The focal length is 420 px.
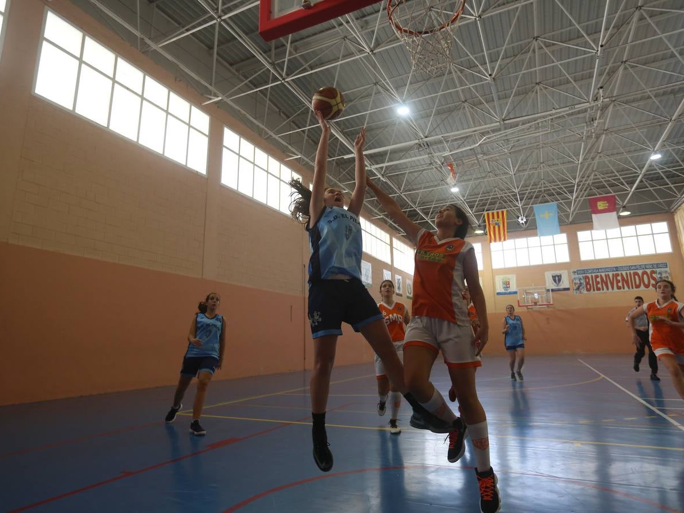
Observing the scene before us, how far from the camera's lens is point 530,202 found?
82.7 ft

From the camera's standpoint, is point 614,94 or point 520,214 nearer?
point 614,94

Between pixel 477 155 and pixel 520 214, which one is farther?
pixel 520 214

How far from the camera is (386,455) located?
11.9 ft

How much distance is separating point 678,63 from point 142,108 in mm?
17057

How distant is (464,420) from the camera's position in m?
2.68

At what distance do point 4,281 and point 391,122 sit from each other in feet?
44.9

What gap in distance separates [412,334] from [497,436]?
227 centimetres

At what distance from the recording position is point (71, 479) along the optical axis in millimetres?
3154

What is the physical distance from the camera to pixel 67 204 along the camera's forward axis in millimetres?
8522

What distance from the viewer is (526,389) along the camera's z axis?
8.17 meters

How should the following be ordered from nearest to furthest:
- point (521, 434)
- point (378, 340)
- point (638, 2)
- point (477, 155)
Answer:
point (378, 340), point (521, 434), point (638, 2), point (477, 155)

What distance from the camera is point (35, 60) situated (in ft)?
26.9

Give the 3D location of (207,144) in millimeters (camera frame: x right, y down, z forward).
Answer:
(-4022, -3350, 12480)

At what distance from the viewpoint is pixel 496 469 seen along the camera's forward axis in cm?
317

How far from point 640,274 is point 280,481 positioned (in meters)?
27.3

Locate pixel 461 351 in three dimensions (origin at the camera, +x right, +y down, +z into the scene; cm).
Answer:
(74, 59, 258)

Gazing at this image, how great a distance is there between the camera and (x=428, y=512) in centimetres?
239

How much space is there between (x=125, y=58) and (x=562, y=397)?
11.9m

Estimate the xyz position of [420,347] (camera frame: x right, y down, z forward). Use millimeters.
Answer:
(510, 593, 2705)

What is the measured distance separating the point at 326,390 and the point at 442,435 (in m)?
2.42

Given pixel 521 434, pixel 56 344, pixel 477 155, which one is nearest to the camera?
pixel 521 434

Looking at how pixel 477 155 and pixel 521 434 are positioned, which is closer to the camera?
pixel 521 434
